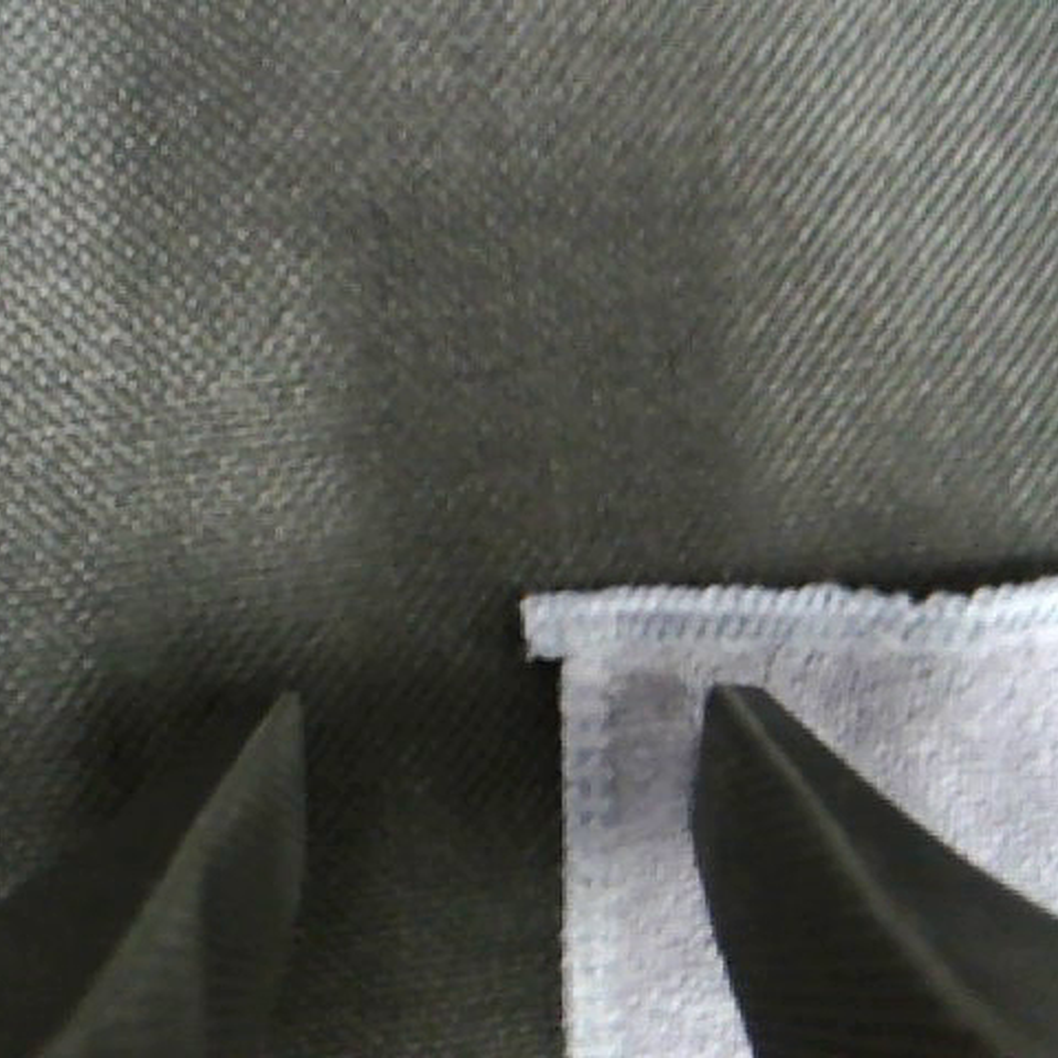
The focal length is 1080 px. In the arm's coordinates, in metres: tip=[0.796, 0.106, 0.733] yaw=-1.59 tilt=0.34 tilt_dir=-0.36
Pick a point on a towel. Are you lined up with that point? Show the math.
Towel: at (1028, 717)
Spot straight below the gripper: (493, 757)
Gap right in the picture ~ 0.064 m
Gap up in the picture ~ 0.004 m
Picture right, in the arm's axes = (cos(yaw), sin(yaw)) = (cos(-1.59), sin(-1.59)) = (-0.019, -1.000)
Picture up, in the arm's axes = (-sin(yaw), cos(yaw)) = (1.000, -0.019)
Move = gap right * picture right + gap up * picture up = 0.064 * (-0.019, -1.000) + 0.004 * (1.000, -0.019) = (0.003, -0.064) m
Target = tip + move = (0.796, 0.106) + (0.003, -0.064) = (0.799, 0.042) m
Length of the move = sqrt(0.003**2 + (-0.064)**2) = 0.064 m
Lined up (within 0.02 m)? 0.064 >= 0.02, so no
